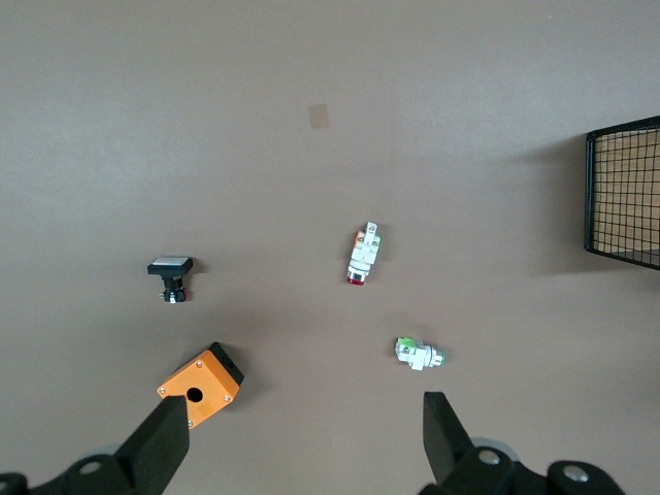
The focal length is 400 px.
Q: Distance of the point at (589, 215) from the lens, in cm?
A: 52.3 cm
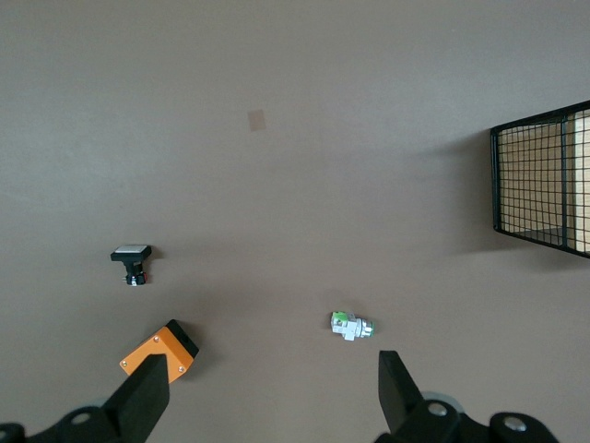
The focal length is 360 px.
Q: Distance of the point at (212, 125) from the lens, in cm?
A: 53.7 cm
